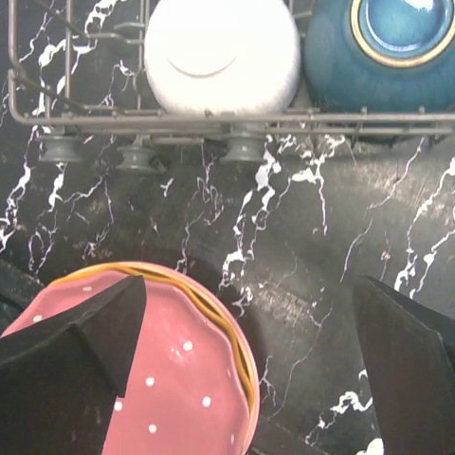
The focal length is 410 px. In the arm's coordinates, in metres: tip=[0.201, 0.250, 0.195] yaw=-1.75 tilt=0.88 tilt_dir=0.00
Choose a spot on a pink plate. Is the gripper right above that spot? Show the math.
Pink plate: at (181, 414)
Spot straight below the gripper: (289, 252)
Gap right in the picture ≈ -0.075 m
Gap up in the picture ≈ -0.117 m
Picture right, in the arm's axes = (cos(yaw), sin(yaw)) = (cos(-1.75), sin(-1.75)) = (-0.178, -0.984)
Picture up, in the arm's axes = (-sin(yaw), cos(yaw)) = (0.984, -0.178)
Move = gap right · picture right + gap up · picture up = -0.075 · (-0.178, -0.984) + (-0.117) · (0.984, -0.178) = (-0.102, 0.095) m
New position = tip + move = (0.201, 0.250) + (-0.102, 0.095) = (0.099, 0.345) m
Distance to move = √((-0.102)² + 0.095²) = 0.139 m
Lined up (within 0.02 m)? 0.139 ≥ 0.02, so no
